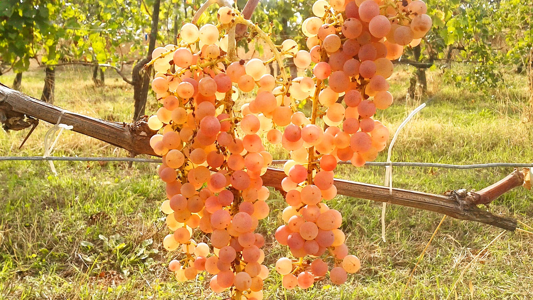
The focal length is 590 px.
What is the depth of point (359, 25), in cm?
32.8
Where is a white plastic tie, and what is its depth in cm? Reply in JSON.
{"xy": [389, 167], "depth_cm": 45.7}
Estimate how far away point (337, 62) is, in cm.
33.6
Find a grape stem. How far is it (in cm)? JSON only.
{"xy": [313, 121], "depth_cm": 34.7}
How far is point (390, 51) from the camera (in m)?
0.349
